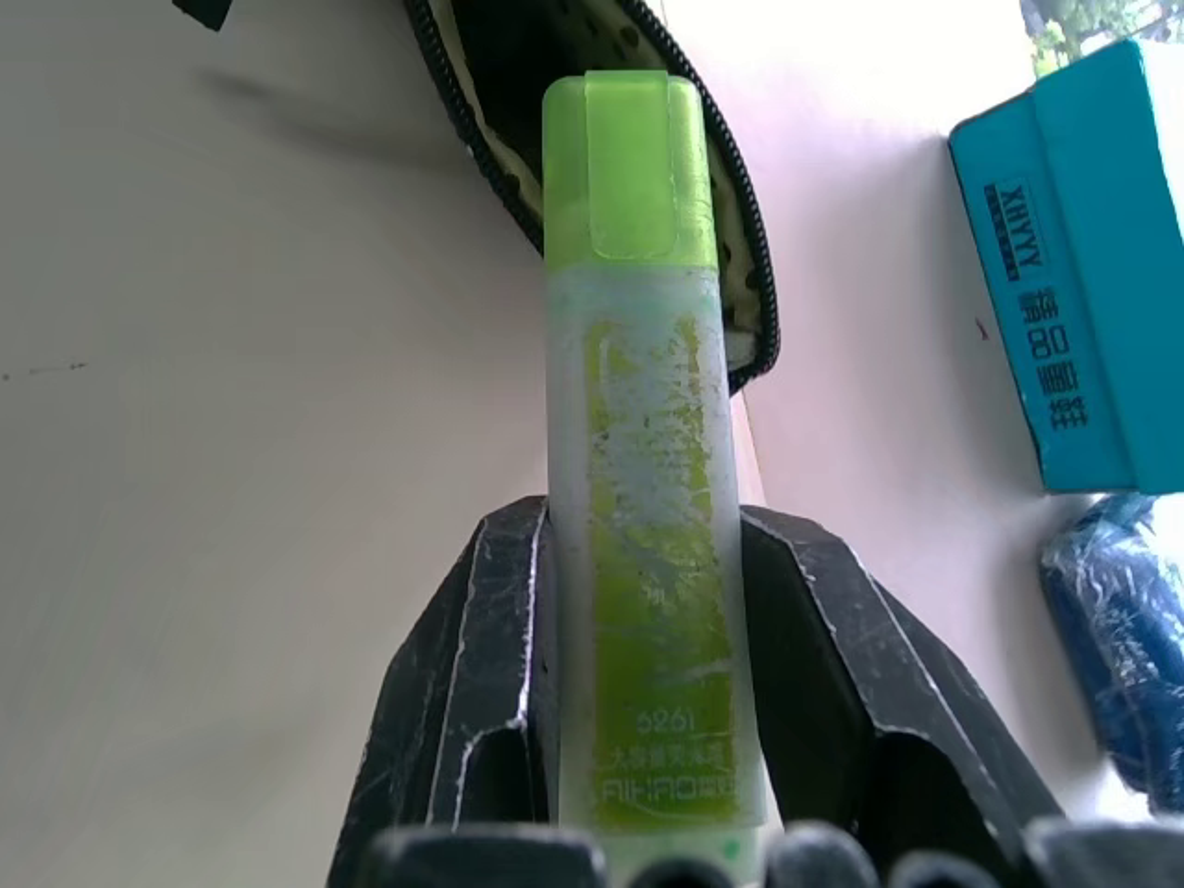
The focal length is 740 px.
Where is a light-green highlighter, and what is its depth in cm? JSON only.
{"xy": [659, 750], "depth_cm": 7.9}
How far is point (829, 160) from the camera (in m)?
0.31
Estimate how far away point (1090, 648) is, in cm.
35.4
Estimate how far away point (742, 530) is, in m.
0.09
